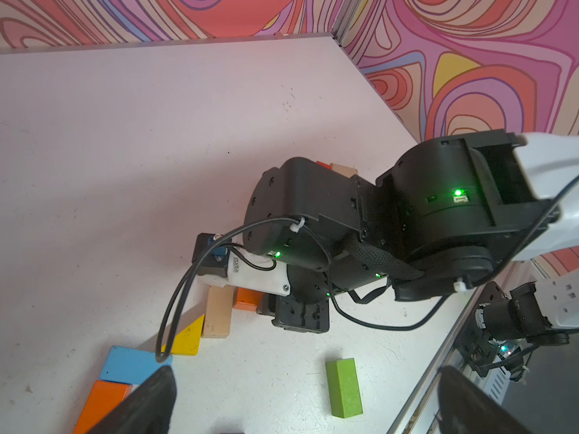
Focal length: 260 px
how far is the orange block at (109, 394) off the gripper centerline, left or right, in mm? Left: 181 millimetres.
vertical offset of the orange block at (109, 394) from the tool axis in the gripper frame, in mm? Down: 151 millimetres.
How far is the light blue block at (130, 365) from my fingertips, in mm? 249 millimetres.
How far forward along the tool axis does the orange block at (109, 394) sit relative to the gripper's fingertips, in mm? 93 millimetres.
